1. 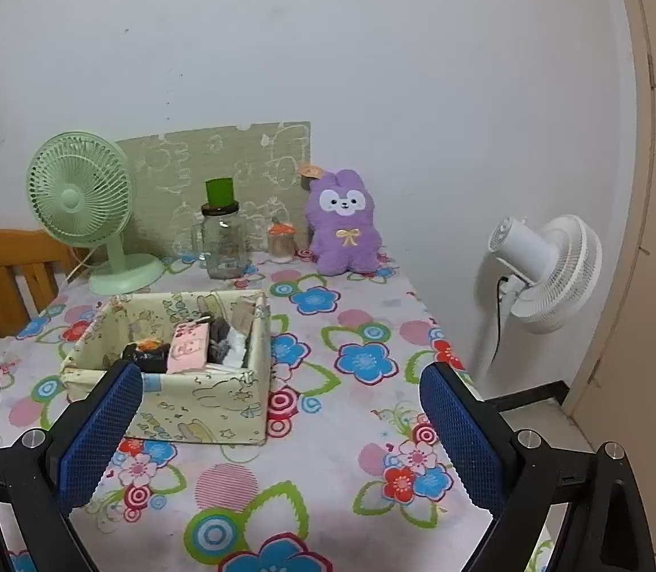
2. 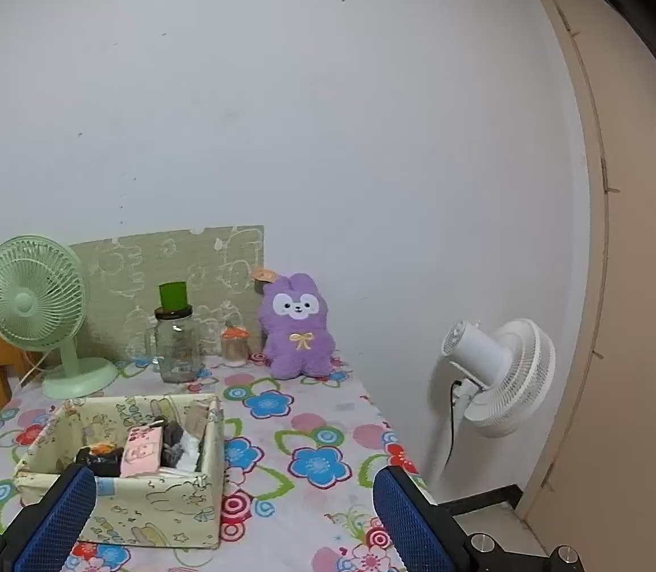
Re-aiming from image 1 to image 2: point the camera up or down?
Up.

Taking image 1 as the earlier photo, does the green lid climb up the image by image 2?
No.

